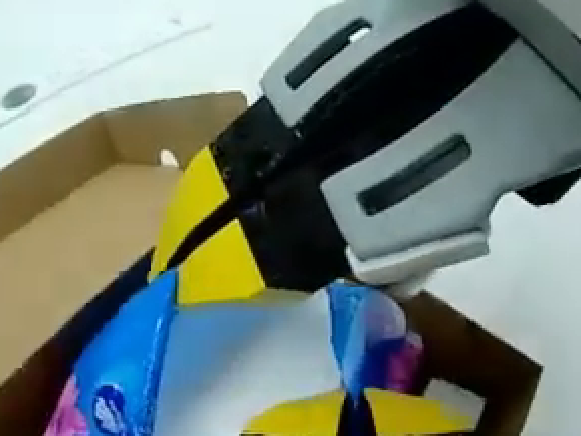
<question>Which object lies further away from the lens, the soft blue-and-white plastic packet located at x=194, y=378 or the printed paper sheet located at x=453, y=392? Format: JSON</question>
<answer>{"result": "printed paper sheet"}</answer>
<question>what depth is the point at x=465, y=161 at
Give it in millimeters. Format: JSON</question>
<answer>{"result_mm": 79}</answer>
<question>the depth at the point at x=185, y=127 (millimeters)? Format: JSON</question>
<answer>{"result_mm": 217}</answer>
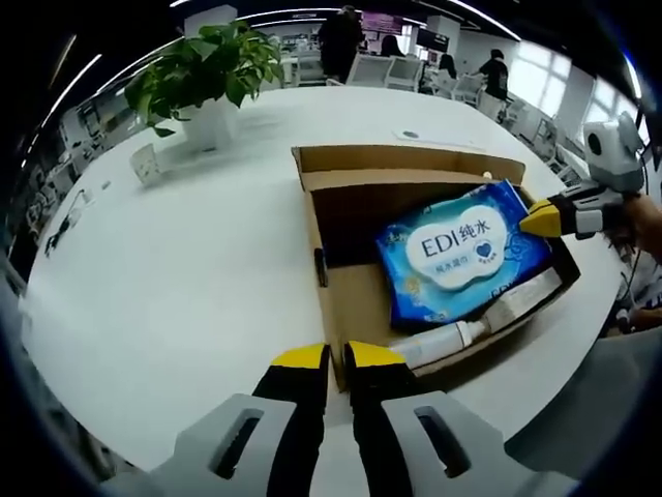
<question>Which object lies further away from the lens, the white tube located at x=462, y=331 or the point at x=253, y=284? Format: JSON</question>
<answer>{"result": "point at x=253, y=284"}</answer>
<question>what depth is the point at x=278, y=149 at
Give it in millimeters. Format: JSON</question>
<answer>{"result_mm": 400}</answer>
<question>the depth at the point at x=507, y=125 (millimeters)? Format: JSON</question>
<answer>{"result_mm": 2949}</answer>
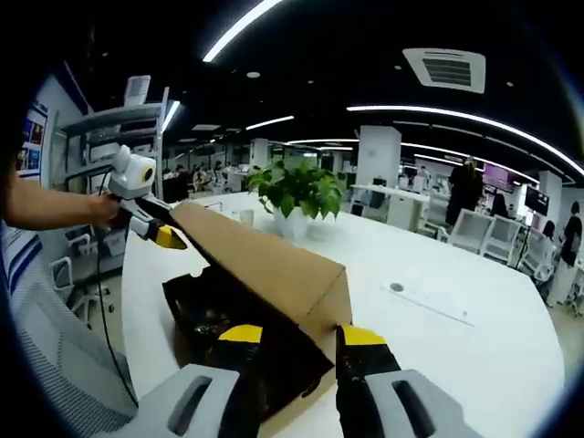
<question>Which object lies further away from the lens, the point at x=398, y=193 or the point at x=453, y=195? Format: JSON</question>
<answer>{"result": "point at x=398, y=193"}</answer>
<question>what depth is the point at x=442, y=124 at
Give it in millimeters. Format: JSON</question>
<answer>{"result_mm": 3421}</answer>
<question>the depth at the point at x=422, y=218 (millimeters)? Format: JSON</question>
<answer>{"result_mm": 2825}</answer>
